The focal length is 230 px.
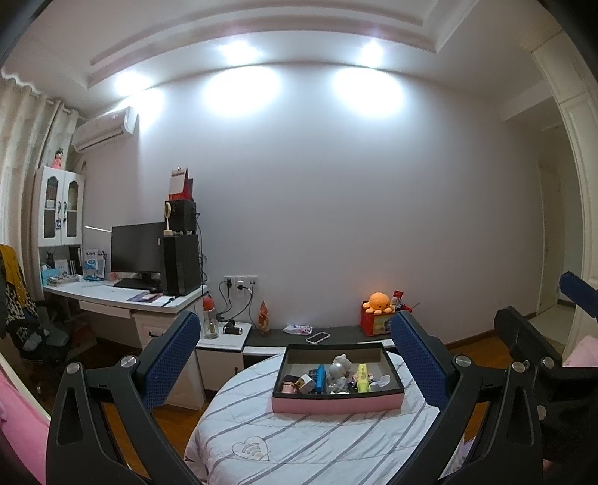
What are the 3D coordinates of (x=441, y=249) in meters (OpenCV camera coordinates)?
(1.171, 0.030, 1.540)

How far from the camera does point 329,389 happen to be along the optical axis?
44.5 cm

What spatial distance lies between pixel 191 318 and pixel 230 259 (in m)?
1.492

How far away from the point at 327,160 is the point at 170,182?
1059 millimetres

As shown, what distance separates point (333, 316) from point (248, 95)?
1.778 meters

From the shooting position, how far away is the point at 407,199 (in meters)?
1.524

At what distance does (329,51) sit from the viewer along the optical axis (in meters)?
1.311

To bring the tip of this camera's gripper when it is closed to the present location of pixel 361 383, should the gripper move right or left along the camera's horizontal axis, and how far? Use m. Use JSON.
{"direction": "right", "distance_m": 0.153}

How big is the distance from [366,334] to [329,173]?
3.658ft

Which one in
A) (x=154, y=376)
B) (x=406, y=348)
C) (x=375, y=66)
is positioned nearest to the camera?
(x=154, y=376)

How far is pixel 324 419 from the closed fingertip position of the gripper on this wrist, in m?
0.398

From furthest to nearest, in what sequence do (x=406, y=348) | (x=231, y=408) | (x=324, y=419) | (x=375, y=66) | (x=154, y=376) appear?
(x=375, y=66) > (x=231, y=408) > (x=324, y=419) > (x=406, y=348) > (x=154, y=376)

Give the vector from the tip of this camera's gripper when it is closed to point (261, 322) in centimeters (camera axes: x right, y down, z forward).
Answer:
(-20.3, 48.0, 132.6)

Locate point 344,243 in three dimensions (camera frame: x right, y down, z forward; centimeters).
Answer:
(35.1, -1.2, 153.8)

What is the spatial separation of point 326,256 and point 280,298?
1.413 ft

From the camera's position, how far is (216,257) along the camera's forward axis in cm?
154.3

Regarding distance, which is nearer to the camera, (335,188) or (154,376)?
(154,376)

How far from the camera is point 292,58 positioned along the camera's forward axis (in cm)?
140.7

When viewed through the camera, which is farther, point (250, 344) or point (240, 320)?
point (240, 320)

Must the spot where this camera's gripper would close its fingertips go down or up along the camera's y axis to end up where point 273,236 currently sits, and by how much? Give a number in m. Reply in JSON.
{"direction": "up", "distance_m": 0.094}

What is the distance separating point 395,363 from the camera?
0.545m

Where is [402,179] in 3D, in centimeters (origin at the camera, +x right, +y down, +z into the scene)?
(81.0, -48.8, 151.6)

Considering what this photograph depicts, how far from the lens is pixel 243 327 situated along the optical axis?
4.842 ft

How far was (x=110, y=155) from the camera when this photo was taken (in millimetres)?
1507

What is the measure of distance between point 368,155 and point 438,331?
1.540 meters

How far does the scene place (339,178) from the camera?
151.6cm

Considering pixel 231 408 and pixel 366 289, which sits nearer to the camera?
pixel 231 408
